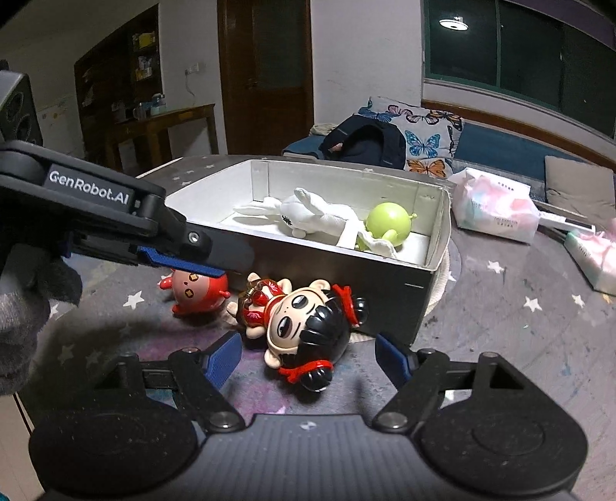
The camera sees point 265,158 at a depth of 67.8cm.
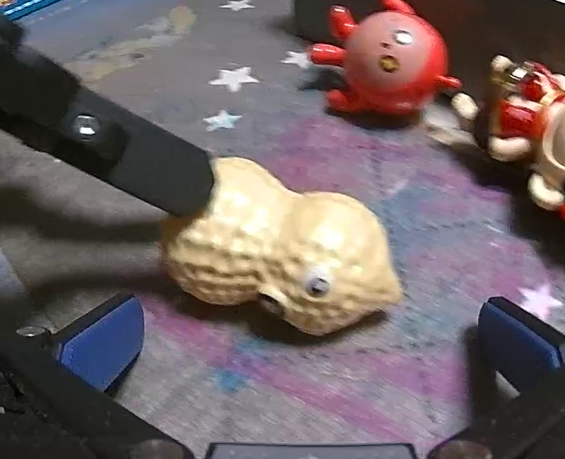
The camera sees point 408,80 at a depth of 21.7cm.
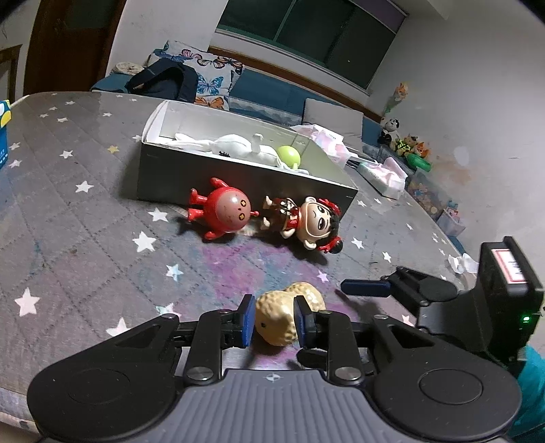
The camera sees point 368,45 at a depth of 226.6cm.
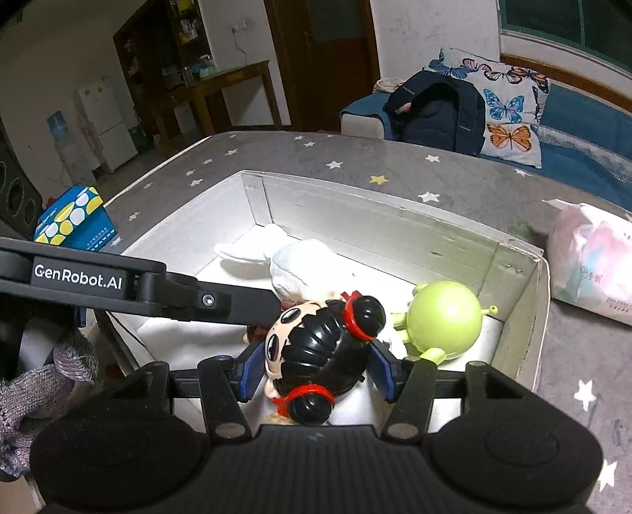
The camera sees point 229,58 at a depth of 208.4cm.
